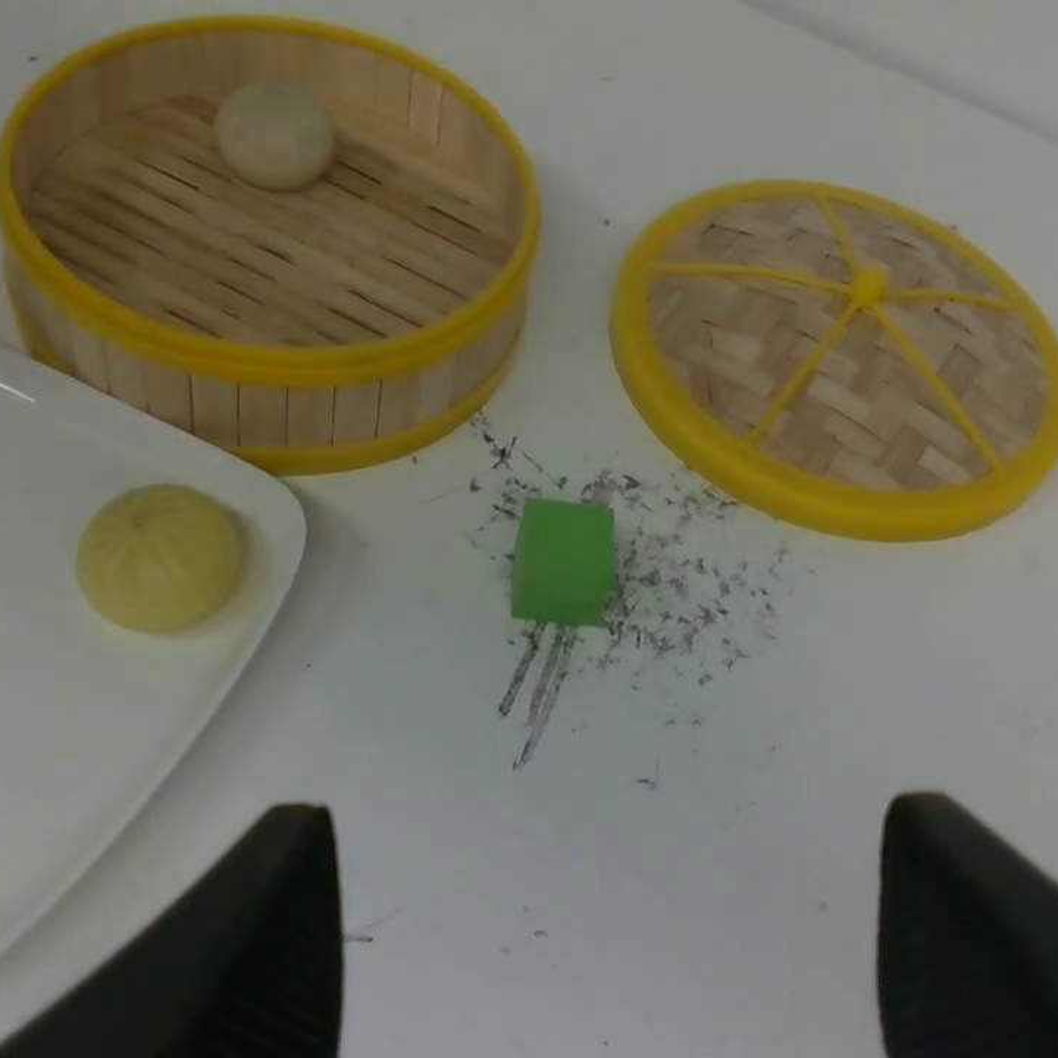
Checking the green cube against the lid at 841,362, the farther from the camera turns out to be the lid.
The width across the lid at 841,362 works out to 21.4 centimeters.
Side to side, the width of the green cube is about 3.9 centimeters.
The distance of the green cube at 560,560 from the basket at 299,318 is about 16.2 centimeters.
